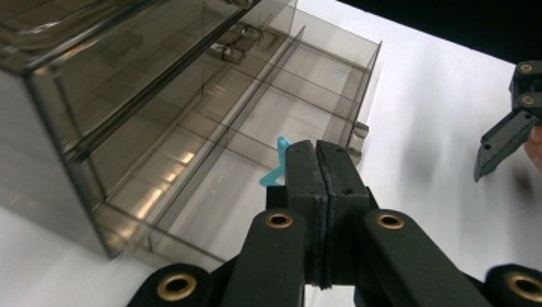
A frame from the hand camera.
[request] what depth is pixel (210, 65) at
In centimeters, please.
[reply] 16.5 centimeters
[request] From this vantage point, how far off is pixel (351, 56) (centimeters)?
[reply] 27.9 centimeters
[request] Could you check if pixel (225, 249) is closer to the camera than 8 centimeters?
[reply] no
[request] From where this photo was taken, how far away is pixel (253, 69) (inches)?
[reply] 9.8 inches
